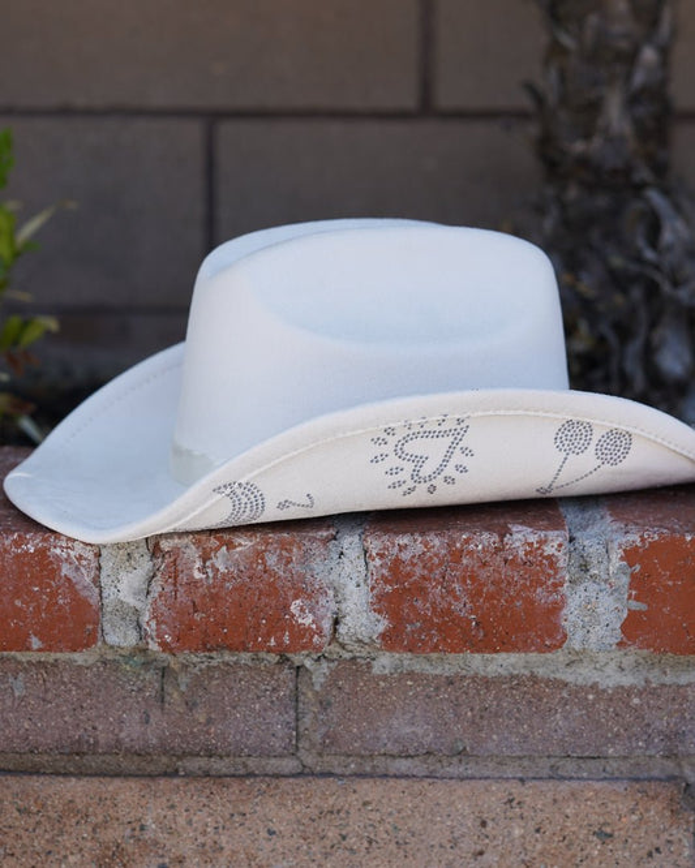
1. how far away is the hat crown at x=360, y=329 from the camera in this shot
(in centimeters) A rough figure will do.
78 cm.
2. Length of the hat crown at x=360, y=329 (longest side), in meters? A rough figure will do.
Around 0.18 m long.
